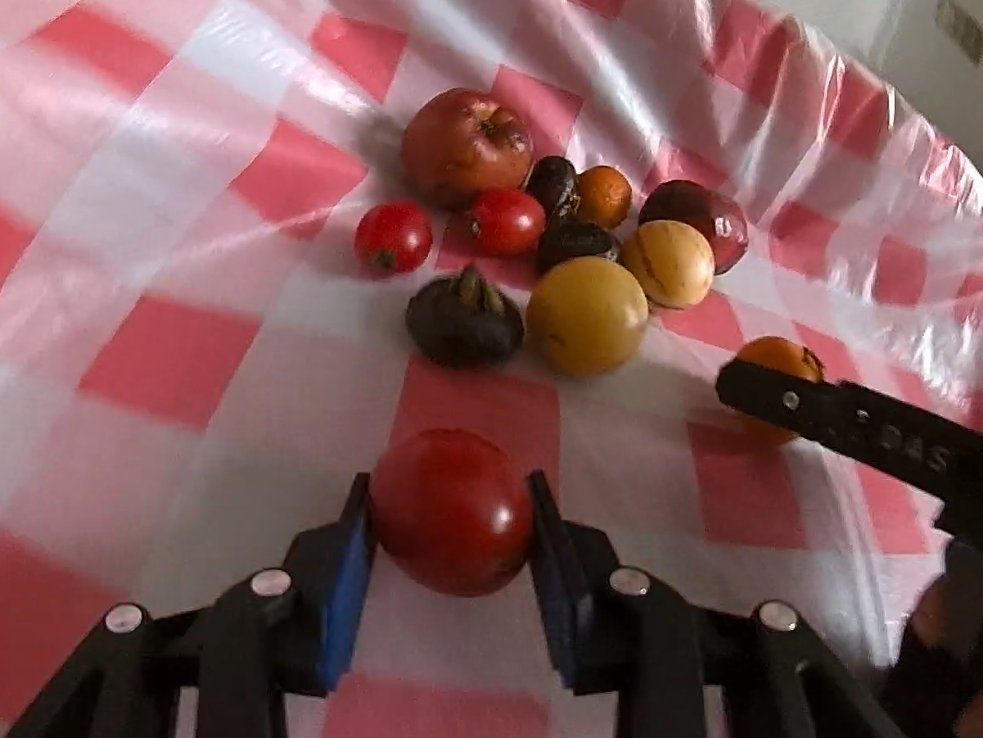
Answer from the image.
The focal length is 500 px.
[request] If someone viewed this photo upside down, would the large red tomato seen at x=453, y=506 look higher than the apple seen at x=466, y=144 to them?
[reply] Yes.
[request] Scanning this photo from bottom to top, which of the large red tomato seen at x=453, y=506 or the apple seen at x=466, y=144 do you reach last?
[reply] The apple.
